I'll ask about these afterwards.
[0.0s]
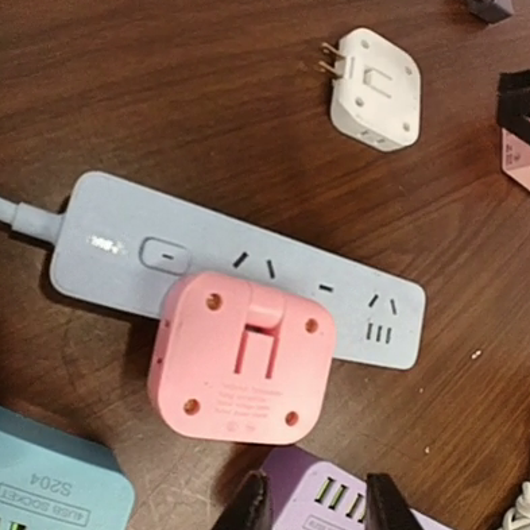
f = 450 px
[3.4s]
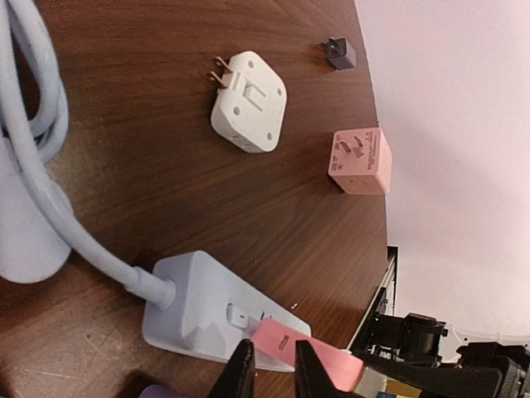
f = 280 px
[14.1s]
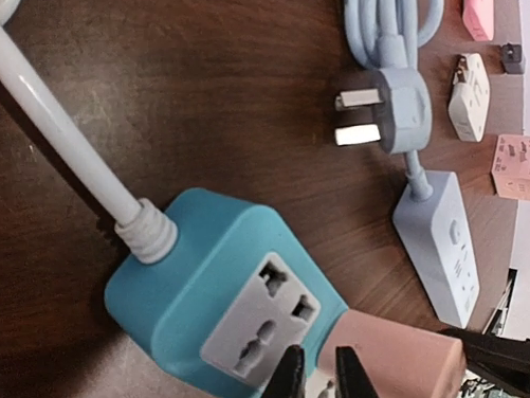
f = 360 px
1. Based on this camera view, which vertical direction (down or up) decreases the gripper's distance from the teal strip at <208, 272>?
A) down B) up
B
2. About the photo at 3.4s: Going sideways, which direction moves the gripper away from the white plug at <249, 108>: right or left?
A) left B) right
B
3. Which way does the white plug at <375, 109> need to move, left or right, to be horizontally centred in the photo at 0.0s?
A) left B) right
A
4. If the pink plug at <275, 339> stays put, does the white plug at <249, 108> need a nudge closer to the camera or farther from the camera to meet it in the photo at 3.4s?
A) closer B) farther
A
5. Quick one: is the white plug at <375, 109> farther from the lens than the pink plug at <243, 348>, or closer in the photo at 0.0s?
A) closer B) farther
B
